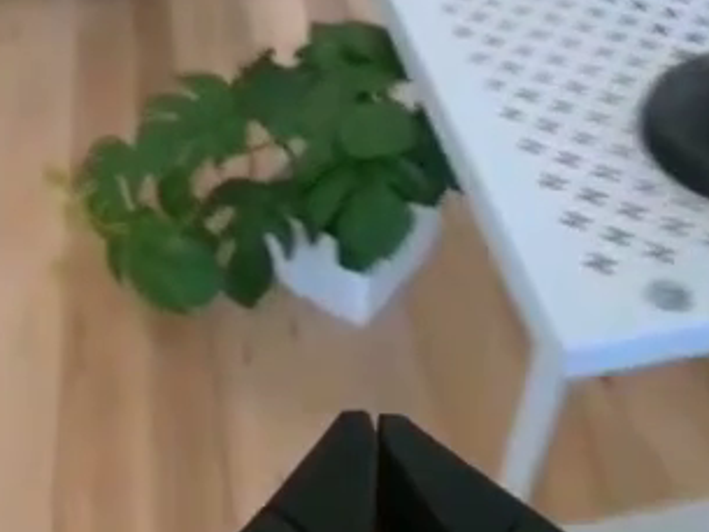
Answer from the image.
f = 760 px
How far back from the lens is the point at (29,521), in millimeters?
The point at (29,521) sits about 311 millimeters away.
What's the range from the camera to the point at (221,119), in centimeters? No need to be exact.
33 centimeters from the camera.
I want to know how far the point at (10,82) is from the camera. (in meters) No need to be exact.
It's about 0.54 meters away.
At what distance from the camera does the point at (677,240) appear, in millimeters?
The camera is 201 millimeters from the point at (677,240).
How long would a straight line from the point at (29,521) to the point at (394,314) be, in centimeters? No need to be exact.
That's roughly 20 centimeters.
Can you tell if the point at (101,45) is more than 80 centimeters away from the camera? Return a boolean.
false
